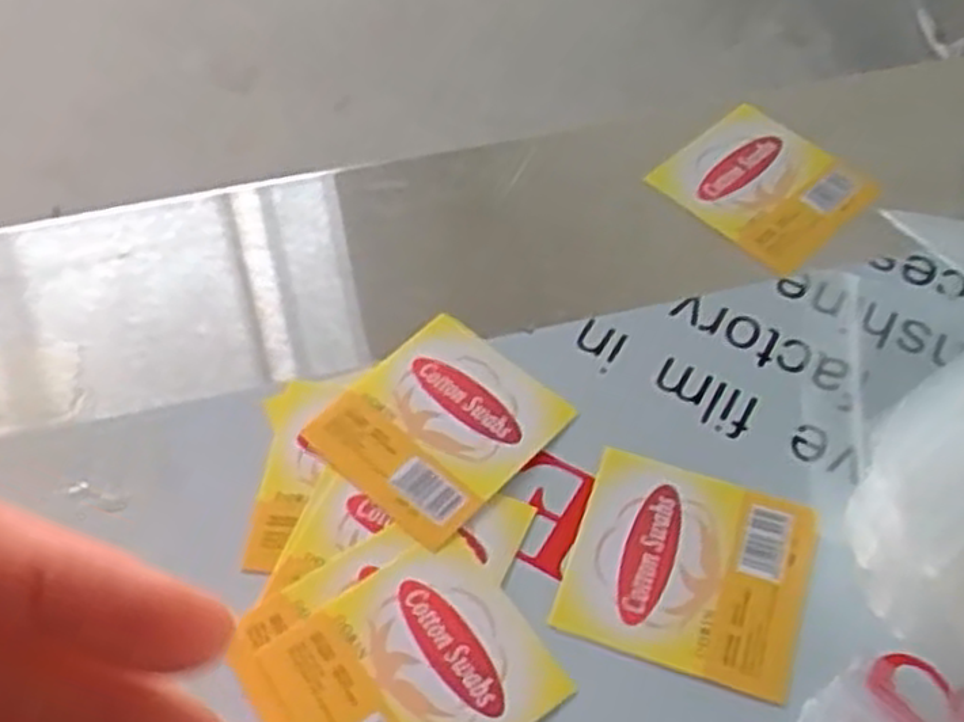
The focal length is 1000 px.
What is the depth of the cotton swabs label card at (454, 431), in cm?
20.5
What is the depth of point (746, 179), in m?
0.238
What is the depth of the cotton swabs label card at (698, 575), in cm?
18.7
